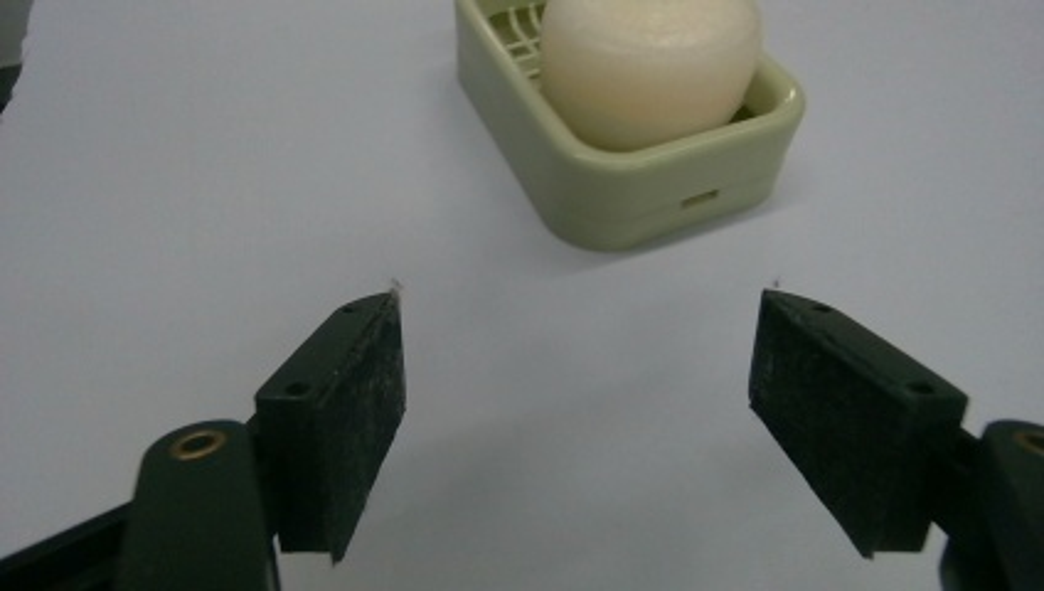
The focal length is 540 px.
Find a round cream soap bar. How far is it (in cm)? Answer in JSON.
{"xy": [646, 60], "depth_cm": 14.4}
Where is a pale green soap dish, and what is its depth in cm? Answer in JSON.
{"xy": [614, 198], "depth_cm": 15.3}
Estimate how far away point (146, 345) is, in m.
0.15
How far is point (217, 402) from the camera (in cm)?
13.8
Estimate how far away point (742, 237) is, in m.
0.17
